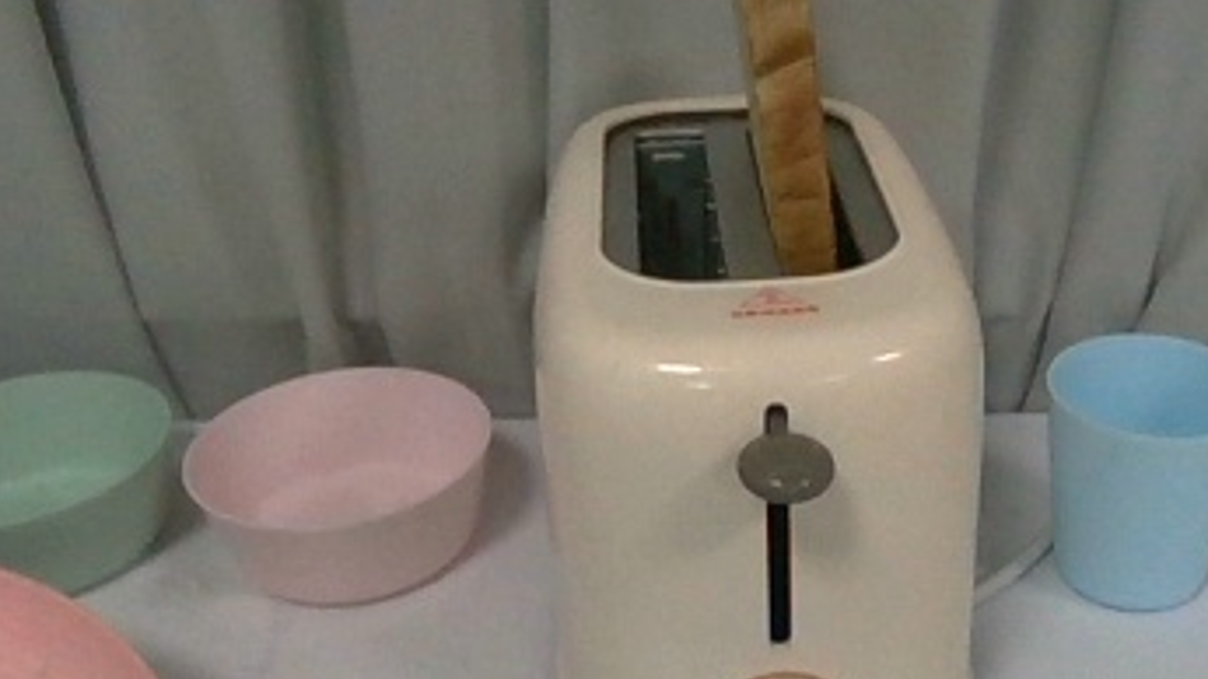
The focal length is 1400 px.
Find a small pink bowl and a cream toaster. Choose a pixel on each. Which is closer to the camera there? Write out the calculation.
Small pink bowl: at (341, 477), depth ≈ 59.1 cm
Cream toaster: at (761, 439), depth ≈ 35.3 cm
Compare the depths: 35.3 < 59.1
Closer: cream toaster
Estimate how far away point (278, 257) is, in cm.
58.1
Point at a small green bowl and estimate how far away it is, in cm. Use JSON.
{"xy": [36, 477], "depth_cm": 59.2}
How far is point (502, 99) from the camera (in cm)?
53.6
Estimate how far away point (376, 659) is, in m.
0.499
